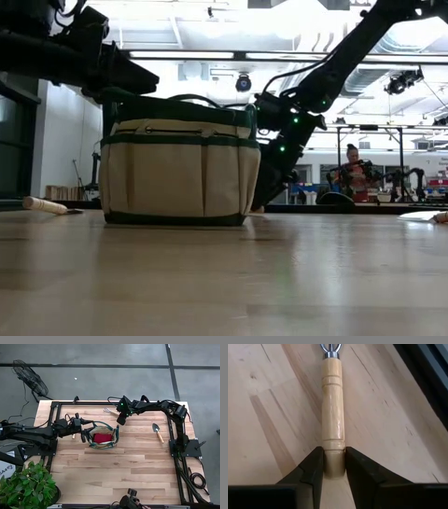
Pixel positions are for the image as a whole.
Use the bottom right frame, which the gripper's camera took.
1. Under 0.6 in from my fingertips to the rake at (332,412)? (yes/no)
No.
